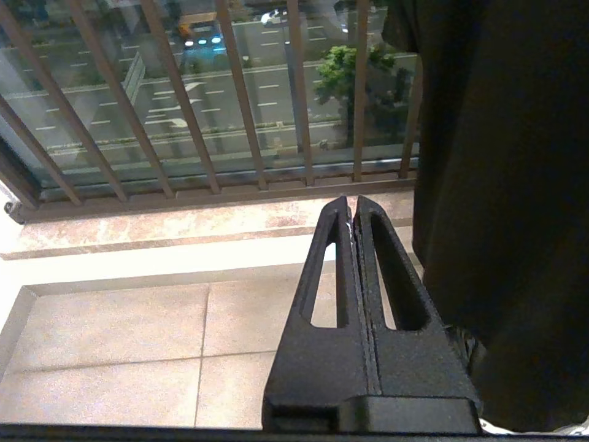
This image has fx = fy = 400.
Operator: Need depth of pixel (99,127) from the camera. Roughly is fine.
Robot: I'd say 95 cm.
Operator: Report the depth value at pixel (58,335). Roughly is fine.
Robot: 123 cm, roughly.
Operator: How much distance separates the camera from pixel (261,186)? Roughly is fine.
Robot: Close to 107 cm.
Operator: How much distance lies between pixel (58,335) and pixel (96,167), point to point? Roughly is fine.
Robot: Estimated: 55 cm.
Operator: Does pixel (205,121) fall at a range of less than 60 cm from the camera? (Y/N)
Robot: N
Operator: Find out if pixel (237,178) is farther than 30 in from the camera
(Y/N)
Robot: Y
